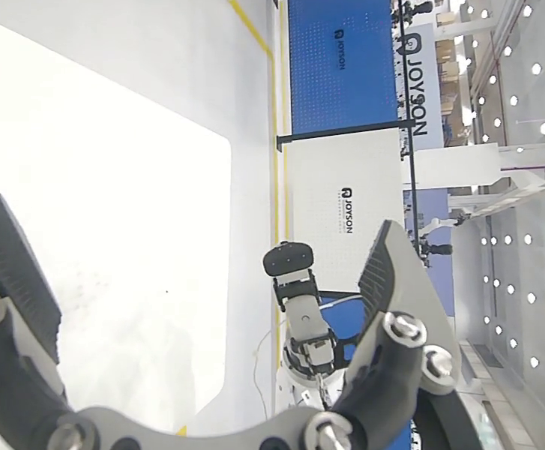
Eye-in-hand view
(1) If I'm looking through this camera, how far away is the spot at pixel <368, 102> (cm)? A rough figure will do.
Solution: Approximately 333 cm.
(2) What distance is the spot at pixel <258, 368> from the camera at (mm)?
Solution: Its depth is about 3053 mm.
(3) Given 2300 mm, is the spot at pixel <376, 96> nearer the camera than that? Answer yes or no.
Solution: no
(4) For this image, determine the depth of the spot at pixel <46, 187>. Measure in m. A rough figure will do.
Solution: 0.37 m.
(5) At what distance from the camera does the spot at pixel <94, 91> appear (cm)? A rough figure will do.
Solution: Looks like 44 cm.
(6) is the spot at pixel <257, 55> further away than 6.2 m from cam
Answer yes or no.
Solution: no
